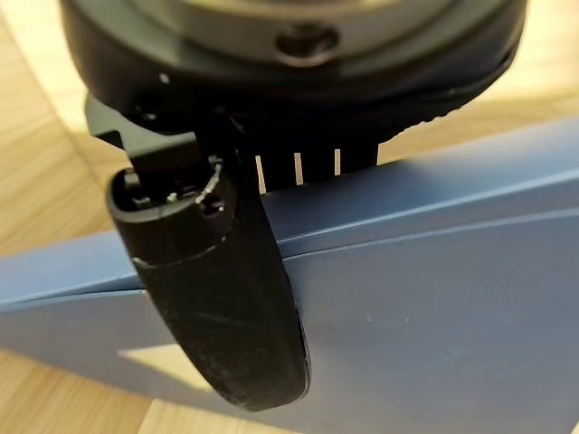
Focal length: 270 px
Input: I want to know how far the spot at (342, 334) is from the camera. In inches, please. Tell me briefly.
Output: The depth of the spot at (342, 334) is 3.6 in.
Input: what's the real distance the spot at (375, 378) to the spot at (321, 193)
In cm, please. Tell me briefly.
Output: The Euclidean distance from the spot at (375, 378) to the spot at (321, 193) measures 8.2 cm.
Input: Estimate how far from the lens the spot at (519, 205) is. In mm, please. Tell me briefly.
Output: Measured from the camera, the spot at (519, 205) is 65 mm away.
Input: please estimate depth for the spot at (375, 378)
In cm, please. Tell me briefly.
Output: From the lens, the spot at (375, 378) is about 11.1 cm away.
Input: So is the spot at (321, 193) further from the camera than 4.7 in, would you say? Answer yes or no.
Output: No.
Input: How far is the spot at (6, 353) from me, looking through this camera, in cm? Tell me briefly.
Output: The spot at (6, 353) is at a depth of 13.3 cm.
